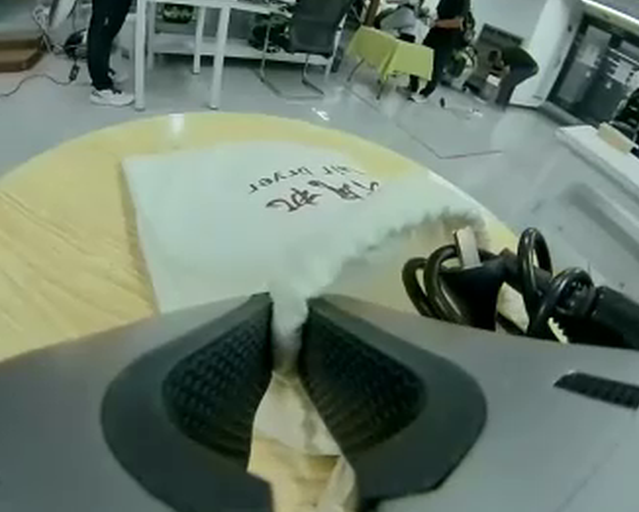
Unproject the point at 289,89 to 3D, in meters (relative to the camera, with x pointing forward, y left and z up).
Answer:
(2.459, 0.262, 1.543)

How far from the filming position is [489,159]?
275.9cm

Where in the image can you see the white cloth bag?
(259,210)

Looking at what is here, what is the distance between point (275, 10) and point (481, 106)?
3.983m

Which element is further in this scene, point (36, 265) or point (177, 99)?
point (177, 99)

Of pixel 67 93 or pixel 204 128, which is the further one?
pixel 67 93

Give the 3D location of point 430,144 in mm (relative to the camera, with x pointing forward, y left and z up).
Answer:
(2561, -1053, 975)

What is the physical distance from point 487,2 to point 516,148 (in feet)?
11.235

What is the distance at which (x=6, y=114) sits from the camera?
42.19 inches

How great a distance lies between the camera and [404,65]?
271.6cm

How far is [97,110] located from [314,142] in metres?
1.841

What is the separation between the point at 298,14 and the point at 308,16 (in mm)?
93

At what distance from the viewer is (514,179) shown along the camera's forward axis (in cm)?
262.3

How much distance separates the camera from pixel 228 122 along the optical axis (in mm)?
367

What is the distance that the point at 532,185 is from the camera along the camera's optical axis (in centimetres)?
268.9

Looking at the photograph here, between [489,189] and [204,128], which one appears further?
[489,189]

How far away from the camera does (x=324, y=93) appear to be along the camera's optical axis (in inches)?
103.68

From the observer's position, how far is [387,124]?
2542mm
